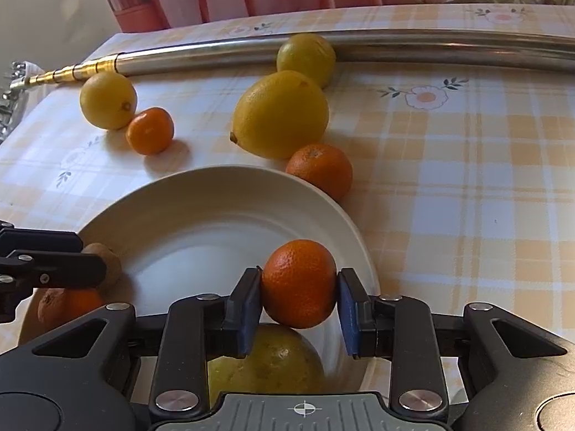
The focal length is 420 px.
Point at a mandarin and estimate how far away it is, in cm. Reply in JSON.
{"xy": [298, 281], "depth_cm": 13.0}
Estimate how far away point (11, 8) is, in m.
1.02
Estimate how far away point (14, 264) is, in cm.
15.2
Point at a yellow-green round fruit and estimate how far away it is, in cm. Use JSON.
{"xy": [307, 54], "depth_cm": 30.3}
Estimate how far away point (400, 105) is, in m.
0.29
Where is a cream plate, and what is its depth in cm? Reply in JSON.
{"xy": [185, 236], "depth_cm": 24.3}
